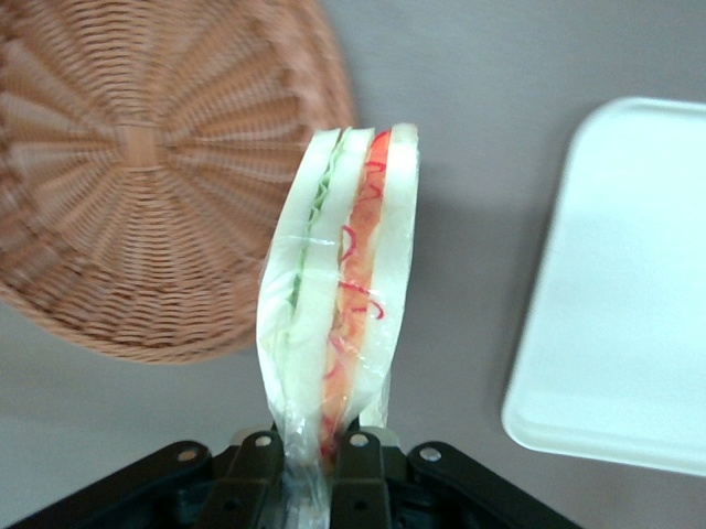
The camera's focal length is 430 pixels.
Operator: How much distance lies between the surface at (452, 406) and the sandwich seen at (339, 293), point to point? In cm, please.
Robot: approximately 25.4 cm
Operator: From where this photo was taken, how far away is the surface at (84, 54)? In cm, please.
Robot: approximately 27.7 cm
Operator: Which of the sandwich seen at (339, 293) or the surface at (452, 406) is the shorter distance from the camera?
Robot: the sandwich seen at (339, 293)
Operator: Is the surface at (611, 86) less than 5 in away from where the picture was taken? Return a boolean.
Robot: false
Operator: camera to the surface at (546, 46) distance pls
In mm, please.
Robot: approximately 259 mm
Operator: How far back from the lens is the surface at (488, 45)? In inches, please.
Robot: approximately 10.3 in
